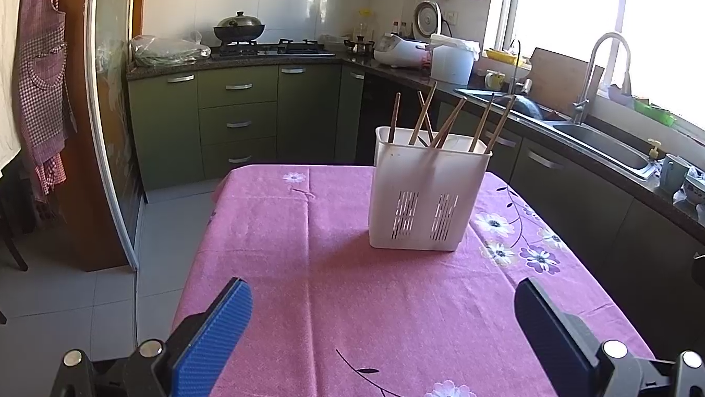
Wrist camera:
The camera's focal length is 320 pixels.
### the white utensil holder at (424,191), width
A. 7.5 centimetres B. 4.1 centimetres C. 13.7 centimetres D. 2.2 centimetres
C

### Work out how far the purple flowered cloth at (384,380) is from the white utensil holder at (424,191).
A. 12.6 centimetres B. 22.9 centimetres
B

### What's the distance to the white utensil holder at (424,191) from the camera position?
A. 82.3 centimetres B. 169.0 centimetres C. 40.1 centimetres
C

